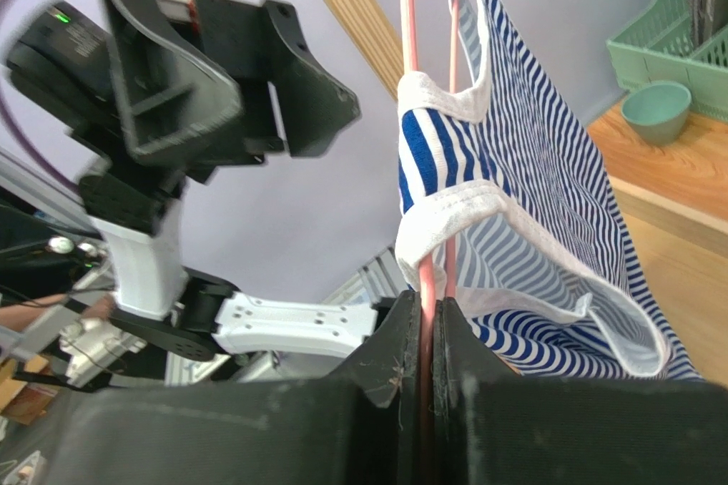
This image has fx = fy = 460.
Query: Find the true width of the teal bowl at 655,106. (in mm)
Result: 89
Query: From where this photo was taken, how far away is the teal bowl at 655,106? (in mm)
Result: 679
